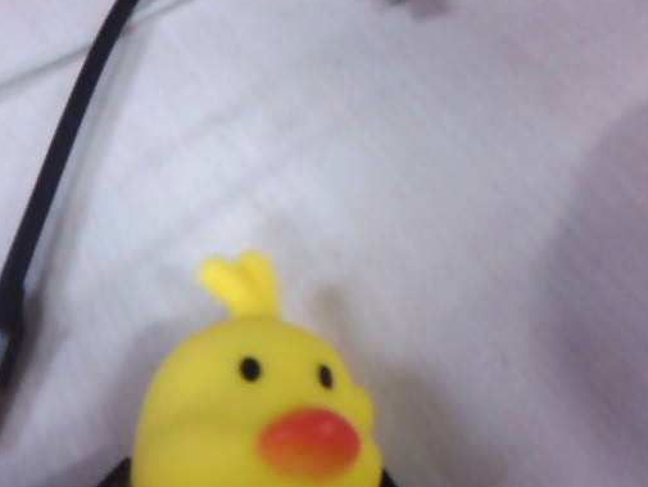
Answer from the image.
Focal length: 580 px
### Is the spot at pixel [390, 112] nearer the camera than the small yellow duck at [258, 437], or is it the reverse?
the small yellow duck at [258, 437]

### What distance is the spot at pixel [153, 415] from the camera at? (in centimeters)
8.1 cm

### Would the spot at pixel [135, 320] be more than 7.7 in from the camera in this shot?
nope

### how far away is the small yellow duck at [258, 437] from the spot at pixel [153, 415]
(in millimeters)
17 mm

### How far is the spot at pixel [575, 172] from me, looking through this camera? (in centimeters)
12.8 cm

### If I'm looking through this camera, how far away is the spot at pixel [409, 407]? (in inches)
4.3 in

